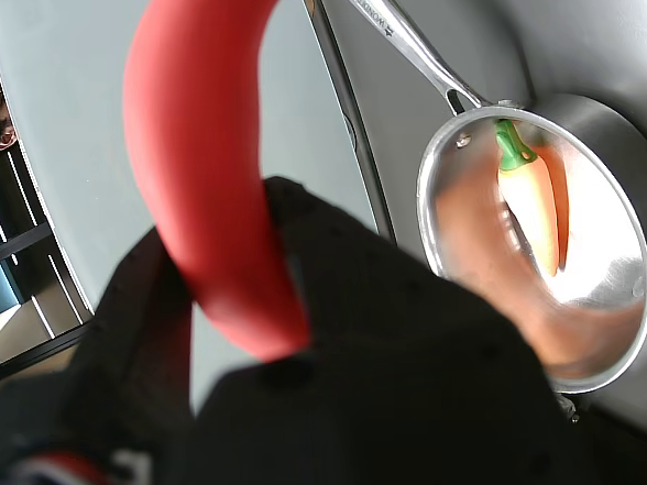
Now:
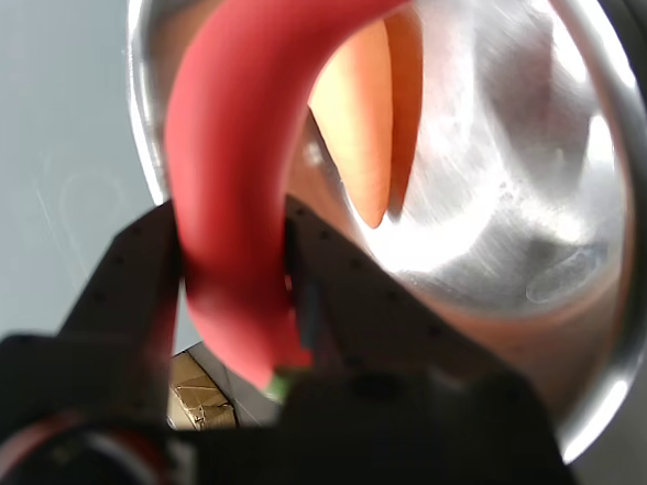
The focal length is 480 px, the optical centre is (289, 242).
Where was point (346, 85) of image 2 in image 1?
[534, 202]
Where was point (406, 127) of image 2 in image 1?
[563, 218]
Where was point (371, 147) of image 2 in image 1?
[549, 233]
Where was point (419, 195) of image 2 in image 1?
[573, 254]
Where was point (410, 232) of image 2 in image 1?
[571, 275]
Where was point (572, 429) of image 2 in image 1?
[645, 317]
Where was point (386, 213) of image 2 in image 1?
[558, 267]
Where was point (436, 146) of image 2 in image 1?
[579, 226]
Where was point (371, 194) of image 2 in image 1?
[551, 257]
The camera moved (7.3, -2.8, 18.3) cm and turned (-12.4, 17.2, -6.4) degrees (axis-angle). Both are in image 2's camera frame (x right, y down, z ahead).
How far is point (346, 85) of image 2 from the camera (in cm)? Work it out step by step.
Match in image 1: (534, 202)
Lens distortion: too large to triangulate
Depth ≈ 18.3 cm
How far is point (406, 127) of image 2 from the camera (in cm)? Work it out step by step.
Match in image 1: (563, 218)
Lens distortion: too large to triangulate
Depth ≈ 20.4 cm
